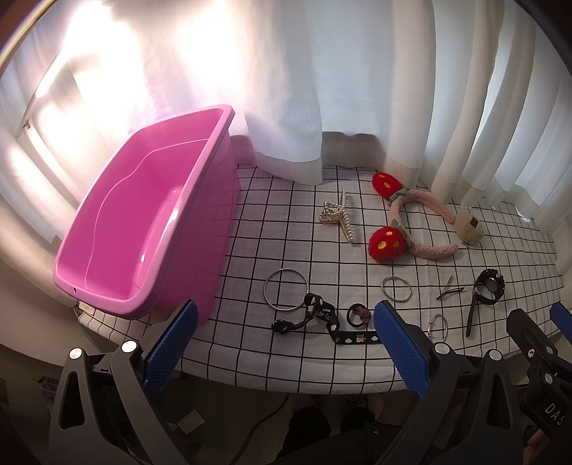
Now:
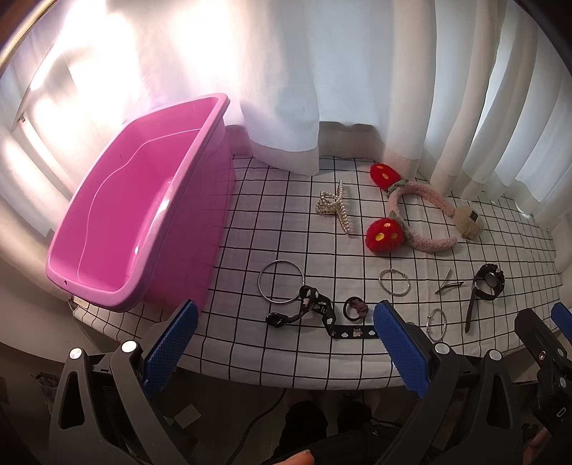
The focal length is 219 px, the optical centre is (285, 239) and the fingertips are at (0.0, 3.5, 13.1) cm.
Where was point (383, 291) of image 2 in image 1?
[386, 298]
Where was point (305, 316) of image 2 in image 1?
[310, 322]
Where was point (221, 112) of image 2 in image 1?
[227, 123]
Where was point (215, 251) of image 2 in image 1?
[221, 260]
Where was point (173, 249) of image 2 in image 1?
[182, 259]
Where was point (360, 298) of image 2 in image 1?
[363, 305]
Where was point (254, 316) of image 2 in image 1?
[259, 323]
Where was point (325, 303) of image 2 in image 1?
[329, 310]
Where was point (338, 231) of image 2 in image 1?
[341, 240]
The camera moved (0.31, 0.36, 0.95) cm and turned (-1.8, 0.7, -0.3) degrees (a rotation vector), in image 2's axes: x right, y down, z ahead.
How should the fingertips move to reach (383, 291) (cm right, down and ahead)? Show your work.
Same point in image 1: (386, 298)
Lens distortion: too large to triangulate
Estimated depth ≈ 30.6 cm
Right of the camera ≈ 15.1 cm
Down from the camera ≈ 8.0 cm
Offset = (right, down, depth) − fingertips = (15.1, 8.0, 30.6) − (0.0, 3.5, 13.1) = (15.1, 4.5, 17.5) cm
Between the fingers? no
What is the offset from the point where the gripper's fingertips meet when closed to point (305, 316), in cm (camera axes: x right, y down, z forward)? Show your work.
Same point in image 1: (310, 322)
Lens distortion: small
With the camera's turn undone = (310, 322) rotated by (1.8, -0.7, 0.3) degrees = (307, 314)
Disparity in x = 307 − 305 = 2 px, too small to triangulate
Estimated depth ≈ 30.2 cm
Right of the camera ≈ 2.9 cm
Down from the camera ≈ 11.0 cm
Offset = (right, down, depth) − fingertips = (2.9, 11.0, 30.2) − (0.0, 3.5, 13.1) = (2.9, 7.5, 17.1) cm
Between the fingers? no
